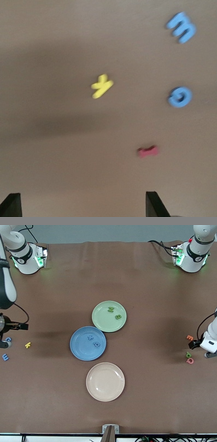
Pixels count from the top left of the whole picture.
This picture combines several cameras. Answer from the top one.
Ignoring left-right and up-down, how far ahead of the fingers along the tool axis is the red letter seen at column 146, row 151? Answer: 20.4 centimetres or so.
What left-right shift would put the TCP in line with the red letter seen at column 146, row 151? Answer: From here, 9.9 centimetres right.
